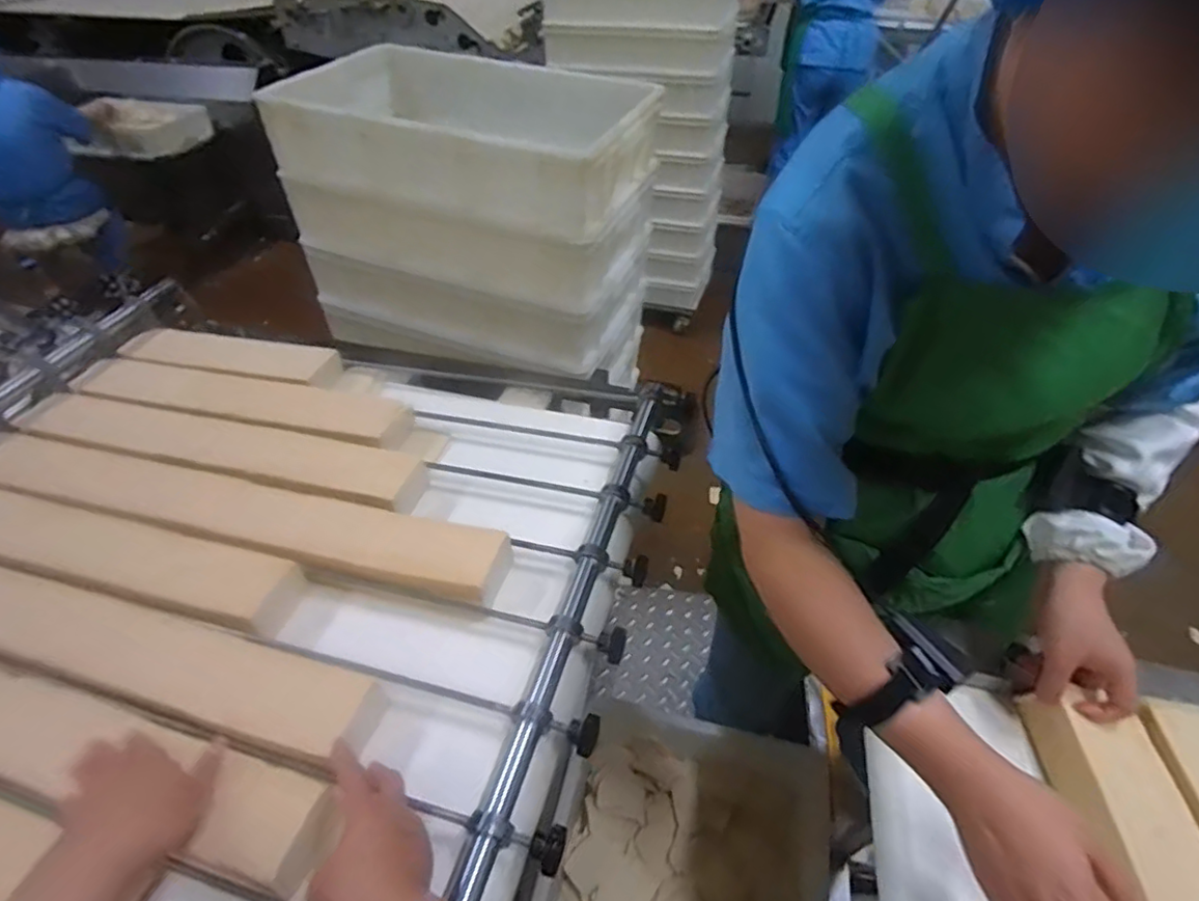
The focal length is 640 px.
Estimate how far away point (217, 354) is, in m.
0.967
